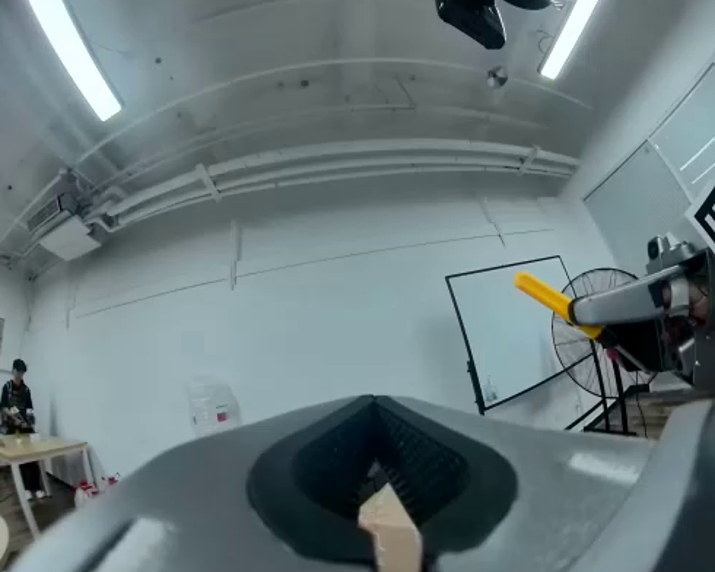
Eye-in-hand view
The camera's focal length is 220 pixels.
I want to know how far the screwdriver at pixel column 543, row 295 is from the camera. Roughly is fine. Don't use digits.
sixteen centimetres

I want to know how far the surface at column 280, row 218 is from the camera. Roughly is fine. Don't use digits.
one hundred eighty-five centimetres

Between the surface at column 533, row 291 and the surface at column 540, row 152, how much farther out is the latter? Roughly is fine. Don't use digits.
one hundred twenty-four centimetres

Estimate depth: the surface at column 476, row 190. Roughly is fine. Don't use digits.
one hundred ninety-one centimetres

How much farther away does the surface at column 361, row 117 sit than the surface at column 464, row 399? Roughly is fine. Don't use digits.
forty-seven centimetres

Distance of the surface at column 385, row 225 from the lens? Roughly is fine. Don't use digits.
one hundred seventy-nine centimetres

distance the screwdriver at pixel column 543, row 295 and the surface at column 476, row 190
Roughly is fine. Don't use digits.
two hundred twenty-five centimetres

